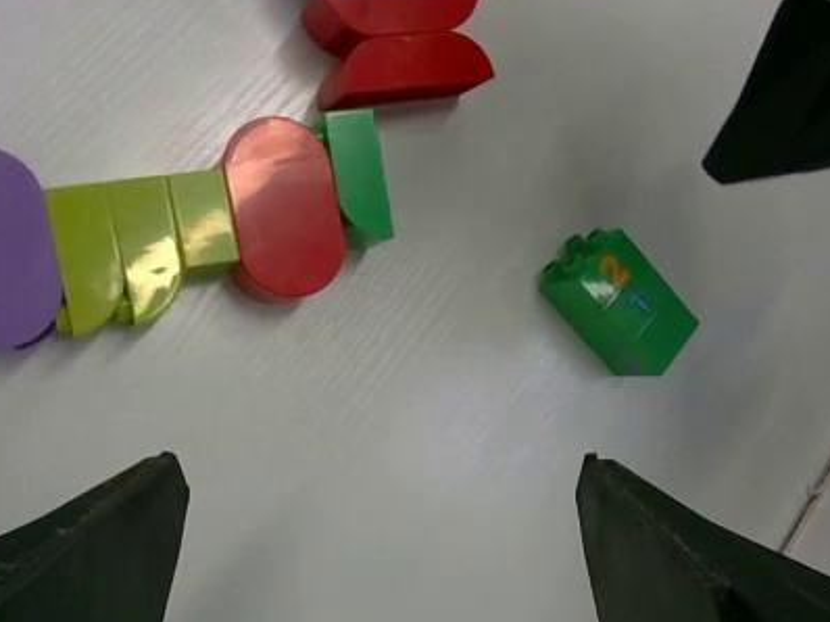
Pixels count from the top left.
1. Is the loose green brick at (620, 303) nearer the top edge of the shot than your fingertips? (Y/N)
Y
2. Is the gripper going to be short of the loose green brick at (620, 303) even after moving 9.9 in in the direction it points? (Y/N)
N
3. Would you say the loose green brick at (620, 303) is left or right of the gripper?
right
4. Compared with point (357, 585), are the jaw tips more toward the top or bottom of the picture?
top
